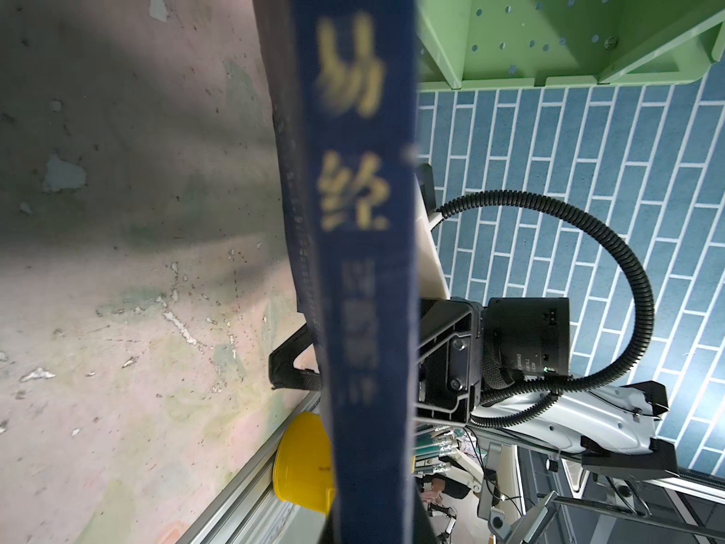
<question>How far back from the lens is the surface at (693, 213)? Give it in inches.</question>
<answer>Looks like 21.6 in.</answer>
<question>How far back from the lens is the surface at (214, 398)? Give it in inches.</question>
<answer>Looks like 8.9 in.</answer>
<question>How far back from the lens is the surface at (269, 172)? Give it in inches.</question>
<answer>Looks like 10.2 in.</answer>
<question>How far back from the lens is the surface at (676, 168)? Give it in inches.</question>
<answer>Looks like 21.6 in.</answer>
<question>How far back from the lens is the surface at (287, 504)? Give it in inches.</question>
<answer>Looks like 13.5 in.</answer>
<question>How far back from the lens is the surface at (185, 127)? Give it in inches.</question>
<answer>Looks like 7.4 in.</answer>
